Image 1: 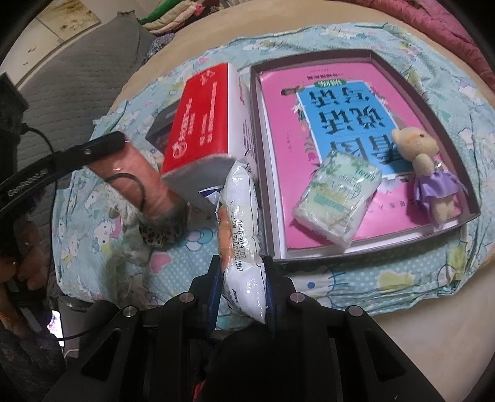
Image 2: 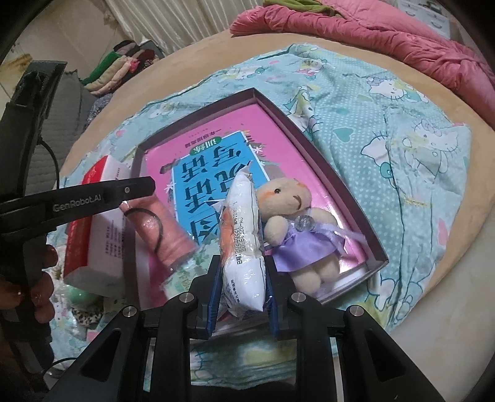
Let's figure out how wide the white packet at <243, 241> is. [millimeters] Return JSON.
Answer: {"value_mm": 25}
